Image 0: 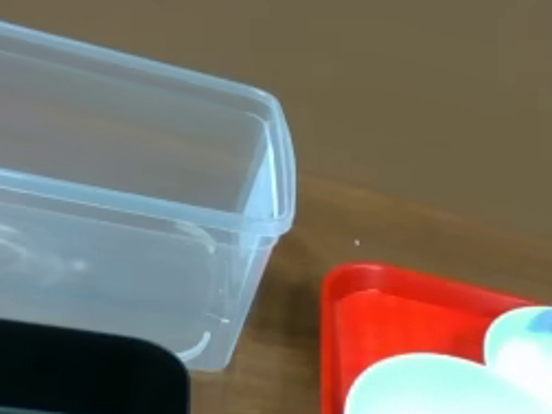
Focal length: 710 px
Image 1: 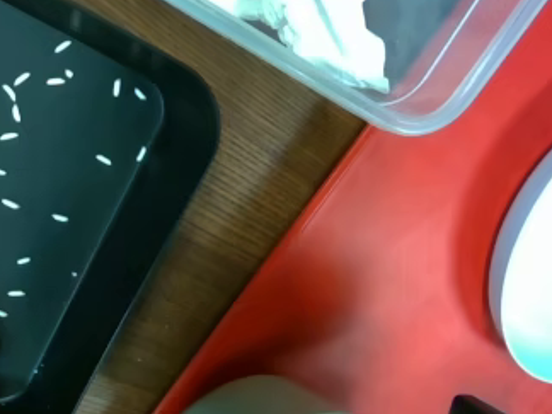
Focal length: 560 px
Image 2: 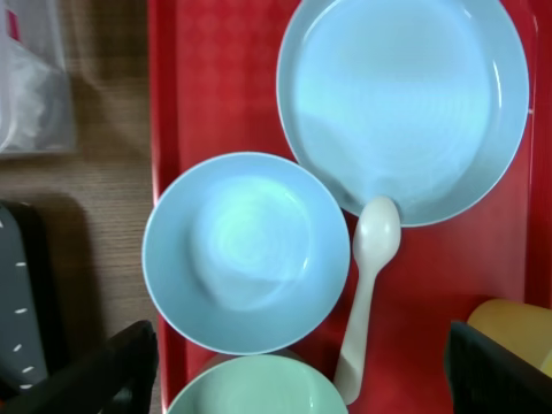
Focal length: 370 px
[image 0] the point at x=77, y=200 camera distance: 310 mm.
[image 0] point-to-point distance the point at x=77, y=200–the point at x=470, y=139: 404 mm.
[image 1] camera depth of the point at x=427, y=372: 345 mm.
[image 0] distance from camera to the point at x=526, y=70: 590 mm.
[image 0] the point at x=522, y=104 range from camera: 603 mm.
